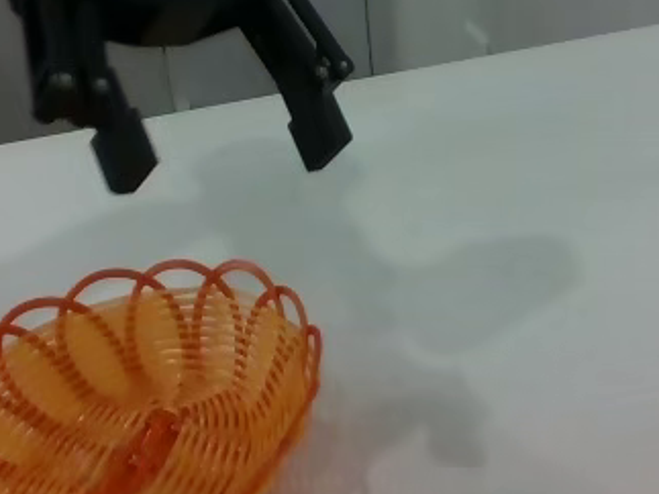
Comparing the spot at column 335, row 488 and the spot at column 490, row 215, the smaller distance from the camera belongs to the spot at column 335, row 488.
The estimated distance from the basket located at column 94, row 450 to the spot at column 396, row 11 is one hundred sixty-five centimetres.
The z-distance from the camera to the basket located at column 94, row 450 is forty-six centimetres.
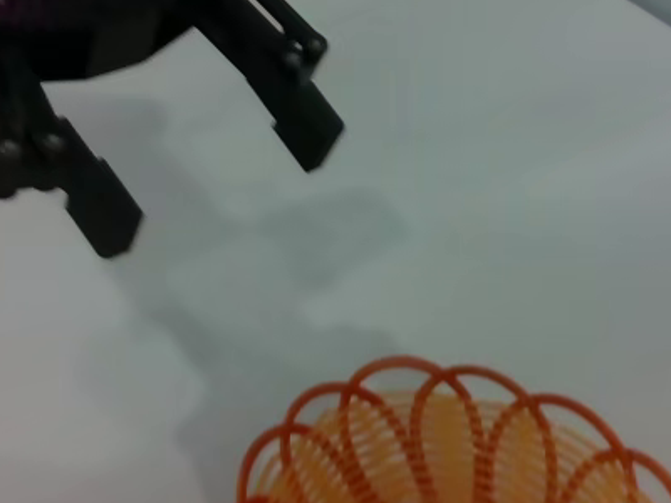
The estimated distance from the spot at column 559, row 352 to the spot at column 225, row 136 is twenty-four centimetres.
The z-distance from the camera to the spot at column 559, row 352 is forty-three centimetres.
